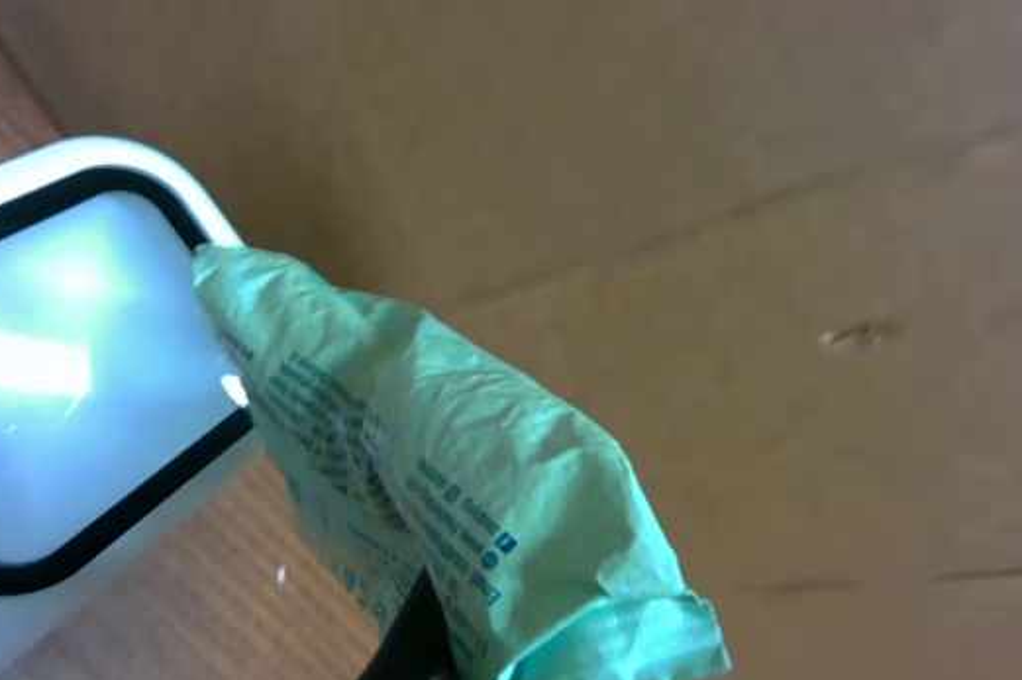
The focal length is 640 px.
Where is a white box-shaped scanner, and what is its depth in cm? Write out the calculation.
Position in the image: (46, 392)
Edges: (82, 140), (82, 602)
Size in pixels = 602 - 140 = 462 px
Real size ≈ 10.5 cm
Depth = focal length × real size / size in pixels = 640 × 10.5 / 462 = 14.5 cm
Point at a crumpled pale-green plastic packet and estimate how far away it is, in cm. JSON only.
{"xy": [438, 471], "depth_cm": 7.9}
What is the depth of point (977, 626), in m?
0.210
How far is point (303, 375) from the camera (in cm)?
9.7
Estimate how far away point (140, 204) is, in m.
0.153
